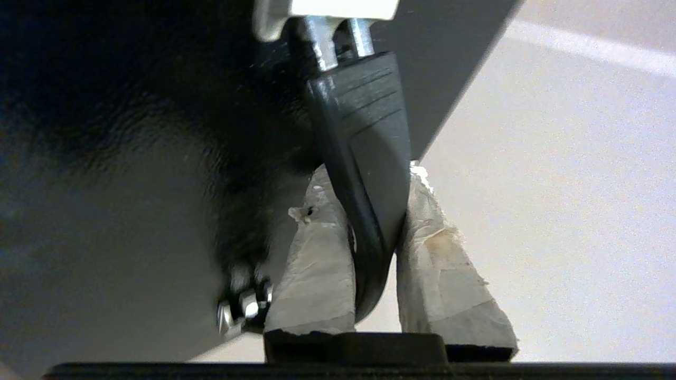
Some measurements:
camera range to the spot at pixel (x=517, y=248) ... 0.365 m
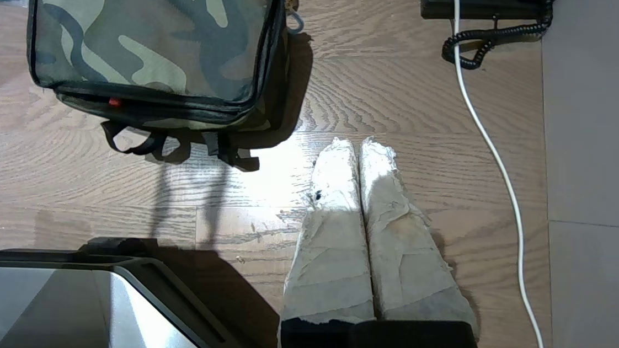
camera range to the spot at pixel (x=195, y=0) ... 0.465 m
